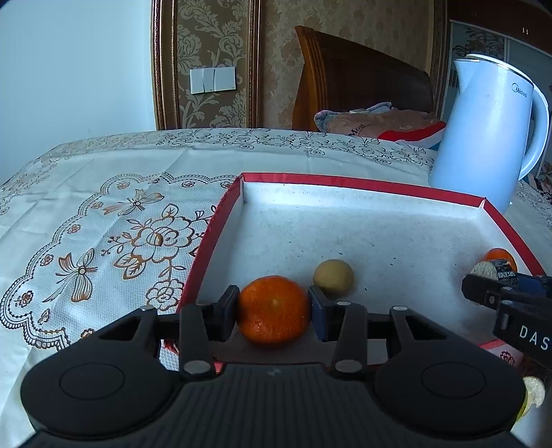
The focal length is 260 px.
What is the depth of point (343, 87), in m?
1.079
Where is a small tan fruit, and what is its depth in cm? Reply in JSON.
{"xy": [333, 277], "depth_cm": 16.5}
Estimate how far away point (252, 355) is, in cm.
13.9
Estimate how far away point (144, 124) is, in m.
0.724
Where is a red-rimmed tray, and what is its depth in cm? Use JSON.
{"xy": [407, 193], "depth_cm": 25.8}
